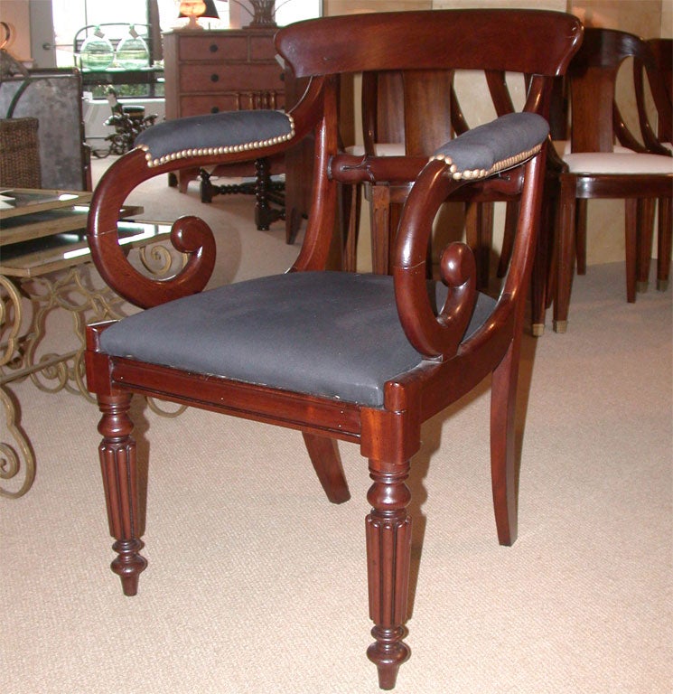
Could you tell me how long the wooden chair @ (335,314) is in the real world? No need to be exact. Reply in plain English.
The object referred to as the wooden chair @ (335,314) is roughly 1.0 meters long.
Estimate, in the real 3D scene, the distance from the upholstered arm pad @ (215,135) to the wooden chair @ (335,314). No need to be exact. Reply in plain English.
The distance of the upholstered arm pad @ (215,135) from the wooden chair @ (335,314) is about 0.4 meters.
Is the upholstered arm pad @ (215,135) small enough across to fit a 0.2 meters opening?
Yes.
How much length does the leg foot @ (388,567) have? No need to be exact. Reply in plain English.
Measured end to end, the leg foot @ (388,567) is approximately 0.3 meters.
